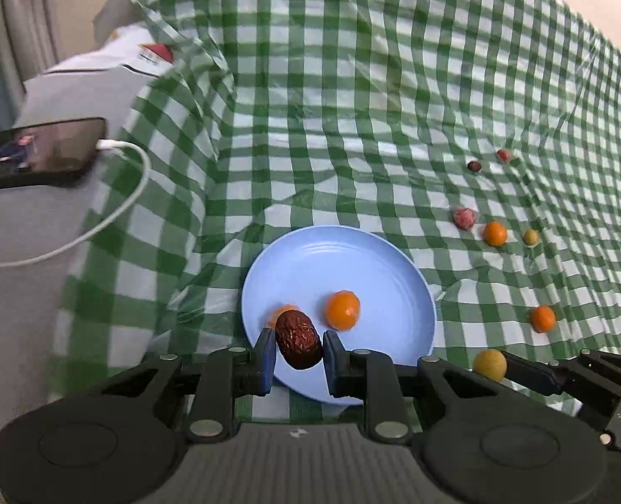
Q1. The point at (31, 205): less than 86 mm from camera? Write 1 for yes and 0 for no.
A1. 0

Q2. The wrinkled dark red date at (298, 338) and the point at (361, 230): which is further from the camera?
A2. point at (361, 230)

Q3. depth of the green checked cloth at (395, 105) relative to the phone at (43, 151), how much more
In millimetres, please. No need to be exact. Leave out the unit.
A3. 358

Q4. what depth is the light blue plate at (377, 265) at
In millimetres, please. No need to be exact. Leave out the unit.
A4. 359

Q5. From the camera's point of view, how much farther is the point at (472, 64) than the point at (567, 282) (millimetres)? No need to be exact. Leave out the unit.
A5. 111

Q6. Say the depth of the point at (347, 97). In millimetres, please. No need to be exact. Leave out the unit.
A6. 530

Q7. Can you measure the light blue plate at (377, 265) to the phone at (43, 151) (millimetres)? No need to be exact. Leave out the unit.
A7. 360

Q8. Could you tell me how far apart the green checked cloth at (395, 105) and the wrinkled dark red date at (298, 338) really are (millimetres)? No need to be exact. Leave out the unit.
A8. 537

